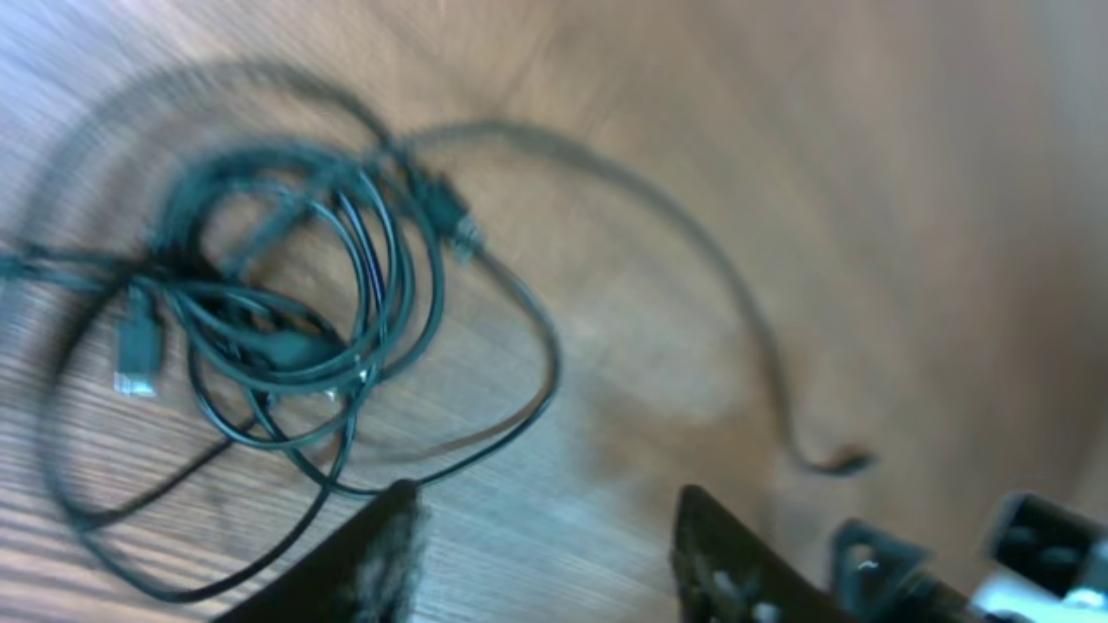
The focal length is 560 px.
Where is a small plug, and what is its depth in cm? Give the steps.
Position in the image: (141, 336)
Opposite edges: (138, 395), (141, 288)
Size in pixels = √((141 − 138)² + (395 − 288)²) = 107 px
True size ≈ 3.1 cm
Depth = focal length × true size / size in pixels = 560 × 3.1 / 107 = 16.2 cm
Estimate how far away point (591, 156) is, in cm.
22.8
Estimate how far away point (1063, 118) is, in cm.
45.3
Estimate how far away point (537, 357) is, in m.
0.234
